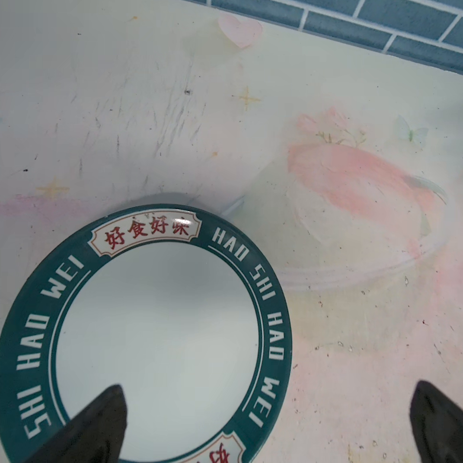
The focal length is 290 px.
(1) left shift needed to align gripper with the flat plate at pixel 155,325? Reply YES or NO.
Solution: YES
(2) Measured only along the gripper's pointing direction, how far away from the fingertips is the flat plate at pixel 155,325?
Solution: 102 millimeters ahead.
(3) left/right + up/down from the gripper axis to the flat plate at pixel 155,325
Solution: Shift 80 millimeters to the left and 69 millimeters down.
